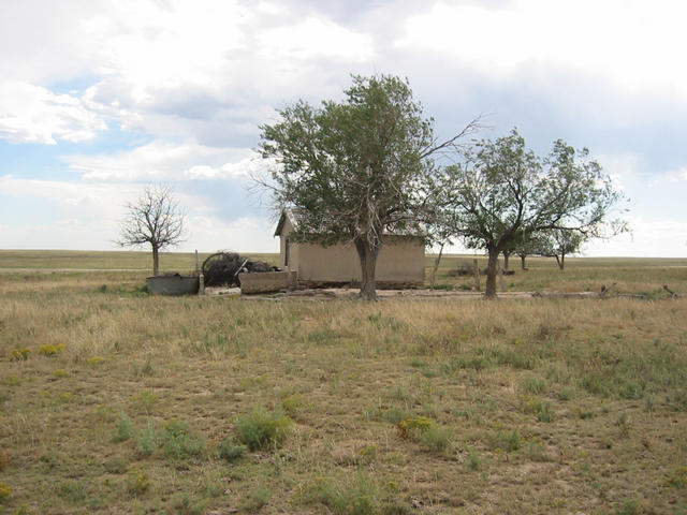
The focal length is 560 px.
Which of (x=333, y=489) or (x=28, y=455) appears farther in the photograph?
(x=28, y=455)

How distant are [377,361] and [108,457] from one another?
516 centimetres

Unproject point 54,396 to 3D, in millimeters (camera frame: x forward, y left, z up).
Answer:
(7641, 3925, -1886)

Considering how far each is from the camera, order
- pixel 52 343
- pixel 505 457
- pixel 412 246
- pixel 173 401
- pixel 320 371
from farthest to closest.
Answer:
pixel 412 246 > pixel 52 343 > pixel 320 371 > pixel 173 401 > pixel 505 457

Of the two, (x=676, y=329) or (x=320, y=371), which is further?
(x=676, y=329)

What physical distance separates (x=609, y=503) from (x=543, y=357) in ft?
18.4

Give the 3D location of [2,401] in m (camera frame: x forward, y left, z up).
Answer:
(7.34, 4.44, -1.88)

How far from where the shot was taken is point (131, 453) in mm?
5633

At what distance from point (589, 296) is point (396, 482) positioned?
704 inches

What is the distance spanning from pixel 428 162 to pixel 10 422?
1566cm

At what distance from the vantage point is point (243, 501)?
4.63 meters

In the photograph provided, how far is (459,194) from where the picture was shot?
806 inches

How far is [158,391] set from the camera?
26.2 feet

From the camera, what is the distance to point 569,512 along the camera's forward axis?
175 inches

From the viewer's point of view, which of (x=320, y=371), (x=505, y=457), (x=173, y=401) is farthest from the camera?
(x=320, y=371)

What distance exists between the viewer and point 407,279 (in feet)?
89.5

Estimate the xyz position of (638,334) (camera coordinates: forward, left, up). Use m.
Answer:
(12.38, -6.48, -1.69)

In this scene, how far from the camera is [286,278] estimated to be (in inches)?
959

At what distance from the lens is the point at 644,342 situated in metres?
11.3

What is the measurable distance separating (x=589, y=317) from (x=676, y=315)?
233 centimetres

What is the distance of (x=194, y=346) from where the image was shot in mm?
10859

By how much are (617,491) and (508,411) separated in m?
2.25

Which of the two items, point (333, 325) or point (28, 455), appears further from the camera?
point (333, 325)
